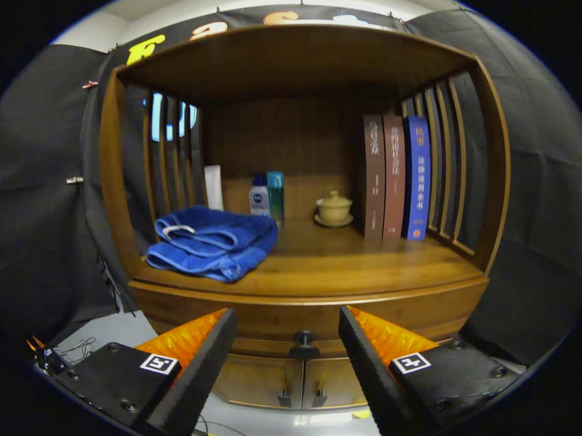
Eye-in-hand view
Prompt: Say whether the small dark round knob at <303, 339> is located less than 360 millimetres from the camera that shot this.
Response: yes

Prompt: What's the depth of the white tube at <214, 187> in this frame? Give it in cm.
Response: about 49.1 centimetres

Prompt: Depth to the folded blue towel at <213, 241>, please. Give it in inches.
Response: about 11.8 inches

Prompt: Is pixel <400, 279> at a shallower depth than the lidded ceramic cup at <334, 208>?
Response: yes

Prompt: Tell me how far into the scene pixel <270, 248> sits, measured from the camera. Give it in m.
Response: about 0.371 metres

